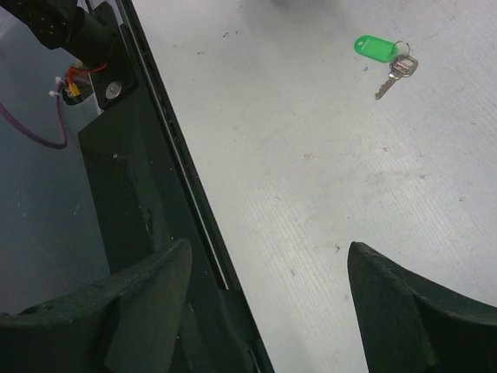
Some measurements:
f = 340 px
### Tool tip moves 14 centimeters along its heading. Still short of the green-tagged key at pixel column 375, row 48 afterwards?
Yes

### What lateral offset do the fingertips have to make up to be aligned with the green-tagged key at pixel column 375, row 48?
Right by 11 centimeters

